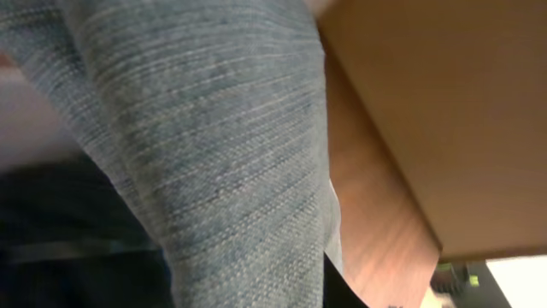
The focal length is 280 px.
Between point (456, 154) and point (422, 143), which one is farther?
point (422, 143)

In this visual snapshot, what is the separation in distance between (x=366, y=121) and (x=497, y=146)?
0.982 feet

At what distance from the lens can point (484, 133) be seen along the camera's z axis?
2.090 ft

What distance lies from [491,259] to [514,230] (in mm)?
98

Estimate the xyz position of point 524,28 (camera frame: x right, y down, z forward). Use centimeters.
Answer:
(49.7, -25.1, 54.7)

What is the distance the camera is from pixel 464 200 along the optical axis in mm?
701

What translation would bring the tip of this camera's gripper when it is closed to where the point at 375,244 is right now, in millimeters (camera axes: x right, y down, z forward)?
(211, 152, 479)

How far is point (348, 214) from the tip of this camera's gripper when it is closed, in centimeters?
49.1

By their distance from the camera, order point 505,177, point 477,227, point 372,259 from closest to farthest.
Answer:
point 372,259 → point 505,177 → point 477,227

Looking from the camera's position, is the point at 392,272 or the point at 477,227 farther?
the point at 477,227

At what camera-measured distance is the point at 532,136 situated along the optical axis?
0.583 m

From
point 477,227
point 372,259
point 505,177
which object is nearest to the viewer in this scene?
point 372,259

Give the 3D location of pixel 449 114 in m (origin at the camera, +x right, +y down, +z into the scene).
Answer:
(0.429, -0.099, 0.675)

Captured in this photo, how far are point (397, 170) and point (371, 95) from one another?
224 mm

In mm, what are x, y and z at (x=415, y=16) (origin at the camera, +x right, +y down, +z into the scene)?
(344, -336, 669)

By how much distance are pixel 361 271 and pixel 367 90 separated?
1.653 ft

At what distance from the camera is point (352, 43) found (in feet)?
2.598

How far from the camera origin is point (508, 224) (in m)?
0.651

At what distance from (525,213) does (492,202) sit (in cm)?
6.1

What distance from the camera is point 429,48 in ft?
2.187

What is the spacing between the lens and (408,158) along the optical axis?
0.768 metres

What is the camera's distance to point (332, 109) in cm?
68.3

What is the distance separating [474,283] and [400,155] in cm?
119.4

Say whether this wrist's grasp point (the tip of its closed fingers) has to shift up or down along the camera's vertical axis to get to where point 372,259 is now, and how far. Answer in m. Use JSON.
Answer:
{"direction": "down", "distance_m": 0.174}

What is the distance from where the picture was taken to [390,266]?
575 millimetres

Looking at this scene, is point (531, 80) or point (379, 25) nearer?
point (531, 80)
